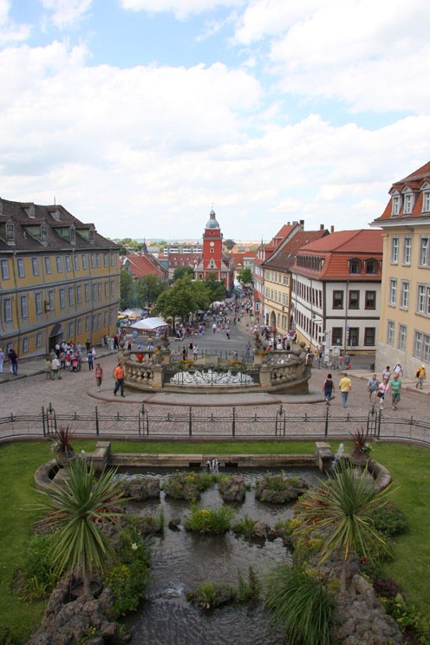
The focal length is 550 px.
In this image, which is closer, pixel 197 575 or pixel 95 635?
pixel 95 635

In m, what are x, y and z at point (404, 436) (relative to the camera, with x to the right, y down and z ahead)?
(6.49, 3.91, 18.95)

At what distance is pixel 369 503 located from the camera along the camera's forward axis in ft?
32.3

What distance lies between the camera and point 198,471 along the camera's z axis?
16.8 m

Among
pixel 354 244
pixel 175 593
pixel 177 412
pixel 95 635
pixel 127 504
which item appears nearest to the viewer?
pixel 95 635

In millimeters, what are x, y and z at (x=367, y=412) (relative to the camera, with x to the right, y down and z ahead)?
(6210, 3665, 22577)

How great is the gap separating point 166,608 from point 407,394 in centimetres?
1907

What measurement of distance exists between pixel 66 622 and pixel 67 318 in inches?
1636

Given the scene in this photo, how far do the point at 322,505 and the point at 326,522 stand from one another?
1.26 meters

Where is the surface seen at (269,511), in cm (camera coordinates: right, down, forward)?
(141, 490, 1437)

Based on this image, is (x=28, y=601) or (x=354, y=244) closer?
(x=28, y=601)

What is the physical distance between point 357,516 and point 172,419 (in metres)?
11.8

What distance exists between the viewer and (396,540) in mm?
12350

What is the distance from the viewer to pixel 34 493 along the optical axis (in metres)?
14.5

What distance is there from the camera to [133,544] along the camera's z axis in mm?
11817

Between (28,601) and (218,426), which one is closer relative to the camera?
(28,601)

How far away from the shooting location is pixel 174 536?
13.2 m

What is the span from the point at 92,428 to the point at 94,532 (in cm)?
1050

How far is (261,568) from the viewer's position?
1179 centimetres

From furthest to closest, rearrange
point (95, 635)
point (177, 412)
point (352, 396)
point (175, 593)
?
1. point (352, 396)
2. point (177, 412)
3. point (175, 593)
4. point (95, 635)

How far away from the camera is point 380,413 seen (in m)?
18.7

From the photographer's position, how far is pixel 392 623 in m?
9.44

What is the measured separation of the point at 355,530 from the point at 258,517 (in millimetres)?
4906
